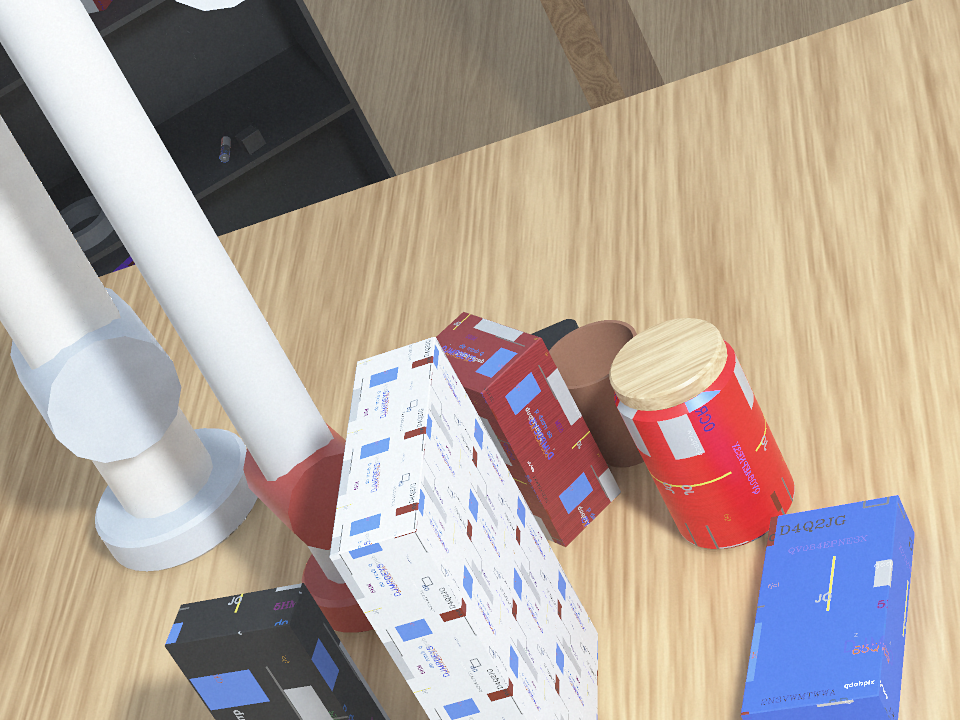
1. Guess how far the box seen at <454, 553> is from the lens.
1.46 meters.
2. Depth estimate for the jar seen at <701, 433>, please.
1.65 meters.
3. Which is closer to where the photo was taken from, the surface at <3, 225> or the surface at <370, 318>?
The surface at <3, 225>.
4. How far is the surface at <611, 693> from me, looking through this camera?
1.66 meters.
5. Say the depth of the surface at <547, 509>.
1.78 meters.
